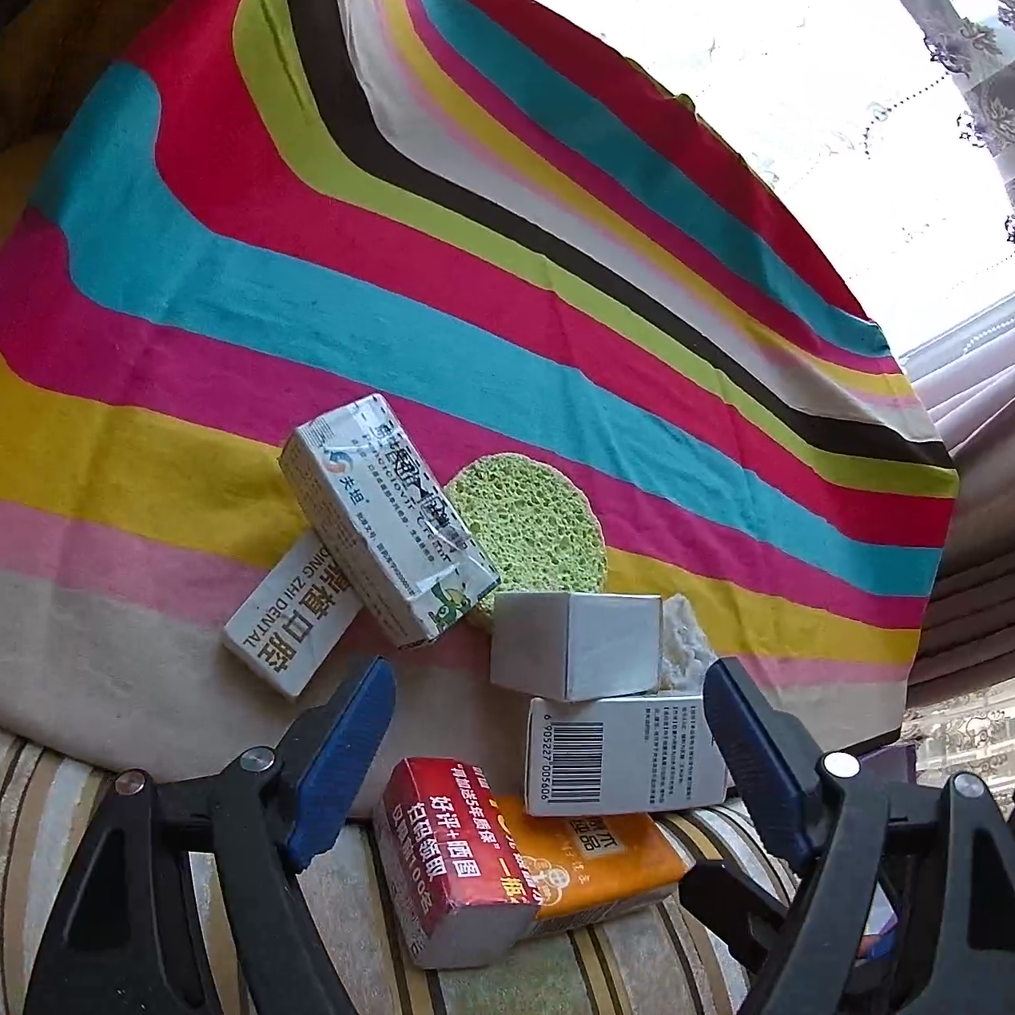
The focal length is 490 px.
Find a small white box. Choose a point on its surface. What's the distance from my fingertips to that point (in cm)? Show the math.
Where the fingertips would meet: pixel (545, 657), depth ≈ 13.1 cm
Small white box: pixel (572, 644), depth ≈ 14.0 cm
Forward = object depth - fingertip depth = 14.0 - 13.1 = 0.9 cm
Right of the fingertips ≈ 0.8 cm
Down from the fingertips ≈ -0.1 cm
Distance = √(forward² + right² + down²) = √(0.9² + 0.8² + (-0.1)²) = 1.2 cm
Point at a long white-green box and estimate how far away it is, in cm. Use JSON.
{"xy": [388, 520], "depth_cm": 13.5}
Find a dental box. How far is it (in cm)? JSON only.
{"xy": [292, 624], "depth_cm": 13.0}
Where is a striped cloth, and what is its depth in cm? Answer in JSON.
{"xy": [316, 296], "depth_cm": 19.1}
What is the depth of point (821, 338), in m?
0.593
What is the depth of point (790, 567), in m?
0.367
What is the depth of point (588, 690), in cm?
14.2
